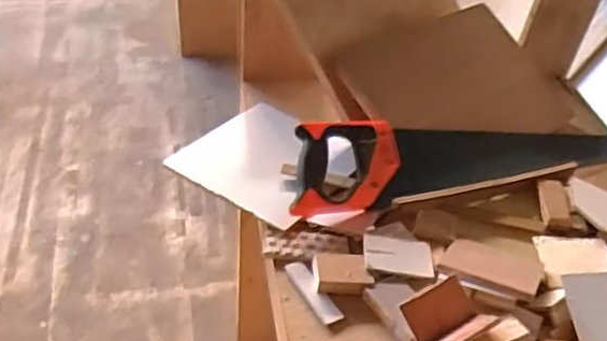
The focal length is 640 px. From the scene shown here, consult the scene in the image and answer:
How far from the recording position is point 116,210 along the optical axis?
6.782ft

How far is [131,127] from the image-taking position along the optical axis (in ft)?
7.454

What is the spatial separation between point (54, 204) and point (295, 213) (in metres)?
1.507

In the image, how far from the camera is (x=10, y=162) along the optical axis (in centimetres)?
224.2

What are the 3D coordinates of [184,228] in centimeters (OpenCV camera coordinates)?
(-37.4, 18.3, 200.0)

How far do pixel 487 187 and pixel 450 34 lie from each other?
270 millimetres

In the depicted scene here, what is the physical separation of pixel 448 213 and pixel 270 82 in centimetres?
38.2

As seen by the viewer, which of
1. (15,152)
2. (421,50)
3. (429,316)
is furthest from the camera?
(15,152)

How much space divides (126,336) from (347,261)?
108.7 centimetres

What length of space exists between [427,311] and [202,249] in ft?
4.576

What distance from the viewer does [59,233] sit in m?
1.950

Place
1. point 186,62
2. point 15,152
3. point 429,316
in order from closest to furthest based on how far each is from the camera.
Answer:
point 429,316 < point 15,152 < point 186,62

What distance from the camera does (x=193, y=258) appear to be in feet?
6.377

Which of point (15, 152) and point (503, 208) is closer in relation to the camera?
point (503, 208)

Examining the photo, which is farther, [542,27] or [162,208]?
[162,208]

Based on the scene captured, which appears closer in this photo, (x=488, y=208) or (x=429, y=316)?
(x=429, y=316)

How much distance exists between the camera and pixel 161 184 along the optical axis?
7.165 ft

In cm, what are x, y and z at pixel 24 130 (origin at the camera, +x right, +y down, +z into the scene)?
(-101.1, -14.2, 232.3)

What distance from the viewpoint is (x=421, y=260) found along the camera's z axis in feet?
2.339

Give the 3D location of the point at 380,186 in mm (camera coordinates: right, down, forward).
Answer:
(93, 20, 770)

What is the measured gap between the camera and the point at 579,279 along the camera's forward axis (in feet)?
2.228

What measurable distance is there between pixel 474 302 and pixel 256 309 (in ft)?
2.288

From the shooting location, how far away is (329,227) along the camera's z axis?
0.756 meters
